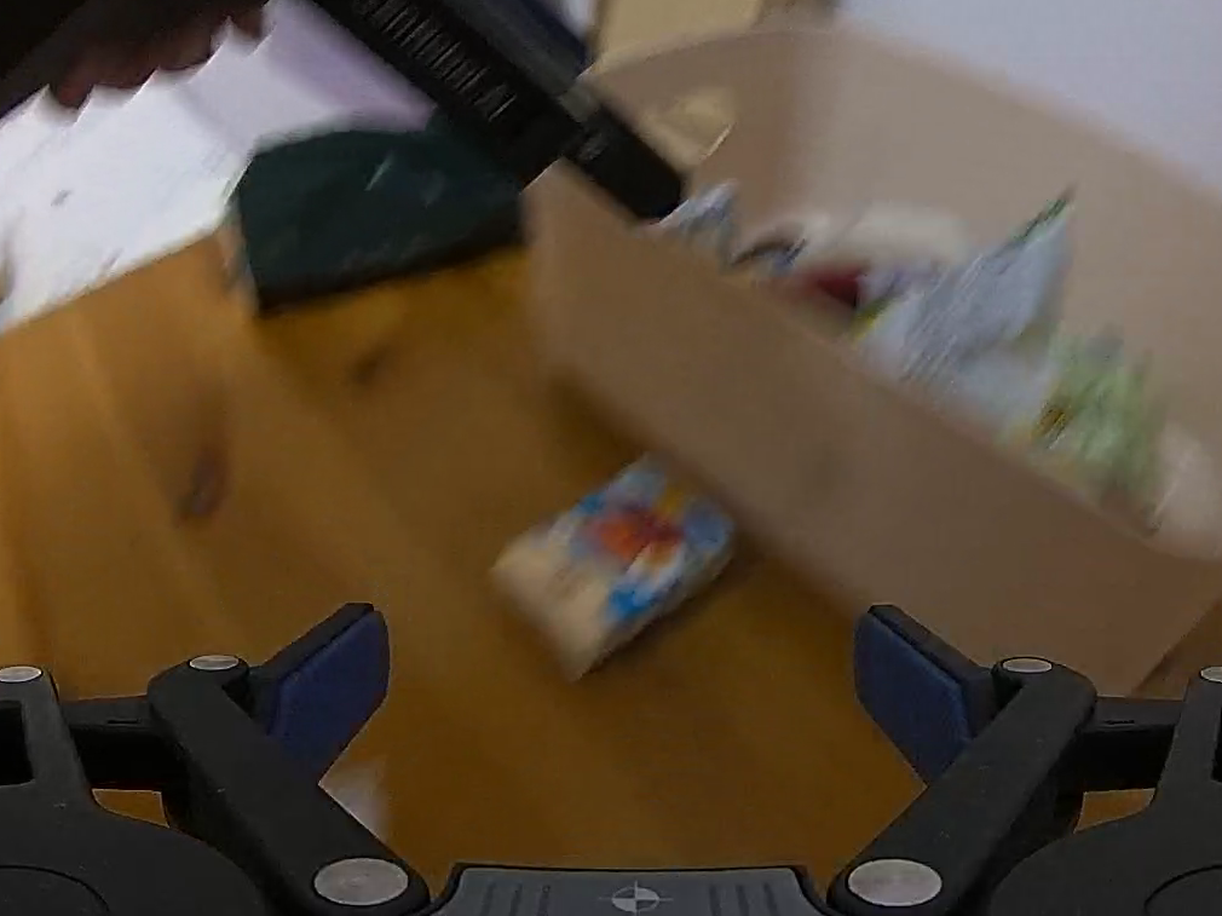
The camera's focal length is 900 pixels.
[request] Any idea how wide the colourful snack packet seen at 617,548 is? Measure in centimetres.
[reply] Roughly 5.0 cm.
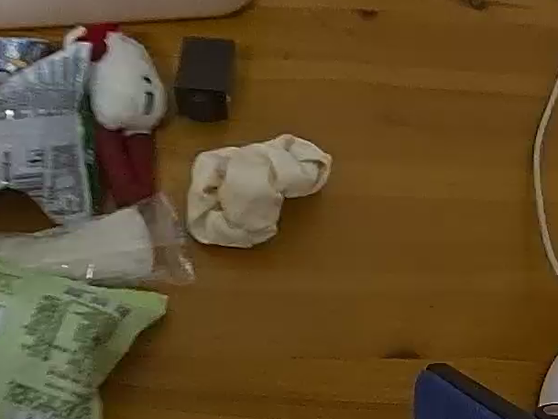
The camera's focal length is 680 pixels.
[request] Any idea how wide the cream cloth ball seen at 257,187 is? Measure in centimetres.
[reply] Roughly 5.3 cm.
